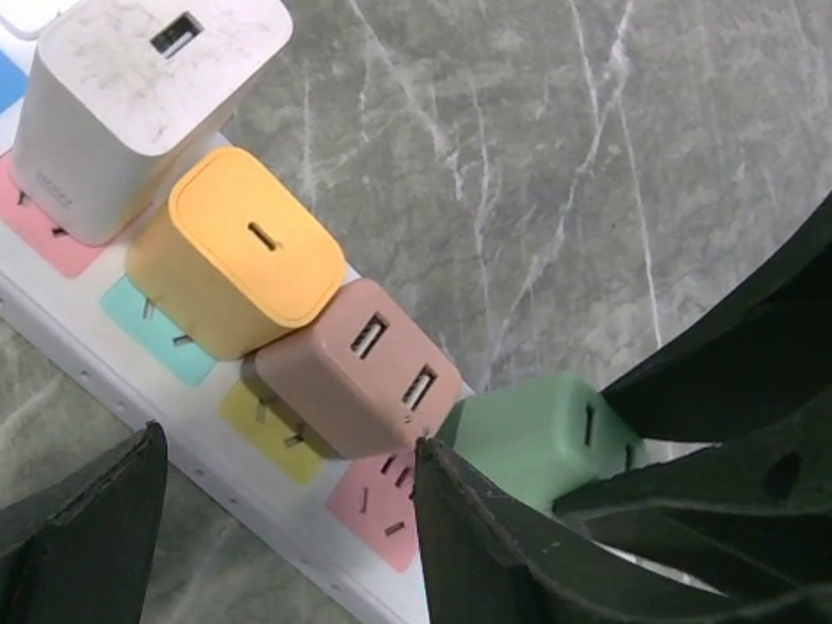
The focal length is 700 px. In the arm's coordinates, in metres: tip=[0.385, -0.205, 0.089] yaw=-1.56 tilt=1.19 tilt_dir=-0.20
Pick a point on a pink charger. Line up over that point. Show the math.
Pink charger: at (355, 371)
Spot straight below the gripper: (217, 468)
Gap right in the image ≈ 0.016 m
Gap up in the image ≈ 0.019 m
Image right, in the arm's axes = (cos(yaw), sin(yaw)) = (cos(-1.56), sin(-1.56)) = (0.011, -1.000)
Image up, in the arm's axes = (-sin(yaw), cos(yaw)) = (1.000, 0.011)
Move = gap right × image right + gap up × image up = 0.016 × (0.011, -1.000) + 0.019 × (1.000, 0.011) = (0.019, -0.016) m
Target = tip + move = (0.385, -0.205) + (0.019, -0.016) = (0.404, -0.221) m
Distance to move = √(0.019² + (-0.016)²) = 0.025 m
Lined up before the move (within 0.02 m)? 0.025 ≥ 0.02, so no
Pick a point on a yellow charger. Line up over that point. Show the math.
Yellow charger: at (239, 255)
Spot straight below the gripper: (217, 468)
Gap right in the image ≈ -0.013 m, ignoring height (the point only appears right of the landing spot because of the viewpoint)
Gap up in the image ≈ 0.042 m
Image right, in the arm's axes = (cos(yaw), sin(yaw)) = (cos(-1.56), sin(-1.56)) = (0.011, -1.000)
Image up, in the arm's axes = (-sin(yaw), cos(yaw)) = (1.000, 0.011)
Move = gap right × image right + gap up × image up = -0.013 × (0.011, -1.000) + 0.042 × (1.000, 0.011) = (0.042, 0.013) m
Target = tip + move = (0.385, -0.205) + (0.042, 0.013) = (0.427, -0.192) m
Distance to move = √(0.042² + 0.013²) = 0.044 m
Lined up before the move (within 0.02 m)? 0.044 ≥ 0.02, so no
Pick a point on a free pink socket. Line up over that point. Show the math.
Free pink socket: at (376, 509)
Spot straight below the gripper: (217, 468)
Gap right in the image ≈ 0.051 m
Gap up in the image ≈ -0.009 m
Image right, in the arm's axes = (cos(yaw), sin(yaw)) = (cos(-1.56), sin(-1.56)) = (0.011, -1.000)
Image up, in the arm's axes = (-sin(yaw), cos(yaw)) = (1.000, 0.011)
Move = gap right × image right + gap up × image up = 0.051 × (0.011, -1.000) + (-0.009) × (1.000, 0.011) = (-0.008, -0.051) m
Target = tip + move = (0.385, -0.205) + (-0.008, -0.051) = (0.377, -0.256) m
Distance to move = √((-0.008)² + (-0.051)²) = 0.052 m
Lined up before the move (within 0.02 m)? 0.052 ≥ 0.02, so no
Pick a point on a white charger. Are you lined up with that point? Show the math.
White charger: at (150, 77)
Spot straight below the gripper: (217, 468)
Gap right in the image ≈ -0.038 m
Gap up in the image ≈ 0.068 m
Image right, in the arm's axes = (cos(yaw), sin(yaw)) = (cos(-1.56), sin(-1.56)) = (0.011, -1.000)
Image up, in the arm's axes = (-sin(yaw), cos(yaw)) = (1.000, 0.011)
Move = gap right × image right + gap up × image up = -0.038 × (0.011, -1.000) + 0.068 × (1.000, 0.011) = (0.068, 0.039) m
Target = tip + move = (0.385, -0.205) + (0.068, 0.039) = (0.453, -0.166) m
Distance to move = √(0.068² + 0.039²) = 0.078 m
Lined up (within 0.02 m)? 0.078 ≥ 0.02, so no
